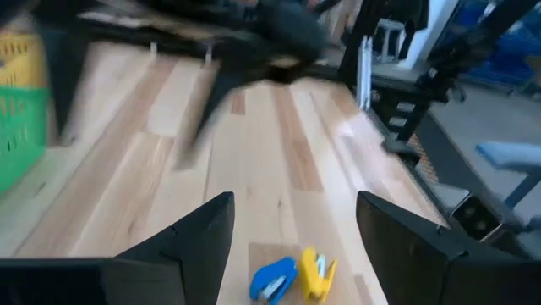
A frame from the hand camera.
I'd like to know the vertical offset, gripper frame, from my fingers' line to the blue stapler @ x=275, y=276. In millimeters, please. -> Move 96mm down.
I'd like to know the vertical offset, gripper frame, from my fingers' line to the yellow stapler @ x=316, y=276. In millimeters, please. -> Move 101mm down.
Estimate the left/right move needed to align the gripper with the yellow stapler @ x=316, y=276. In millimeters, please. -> 23mm right, approximately.
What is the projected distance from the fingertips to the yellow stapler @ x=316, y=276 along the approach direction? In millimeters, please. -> Roughly 66mm ahead of the tips.
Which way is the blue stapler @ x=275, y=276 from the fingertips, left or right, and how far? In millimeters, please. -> 8mm left, roughly.
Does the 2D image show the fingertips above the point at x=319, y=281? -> Yes.
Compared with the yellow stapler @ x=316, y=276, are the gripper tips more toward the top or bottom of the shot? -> The gripper tips are nearer the top of the shot than the yellow stapler @ x=316, y=276.
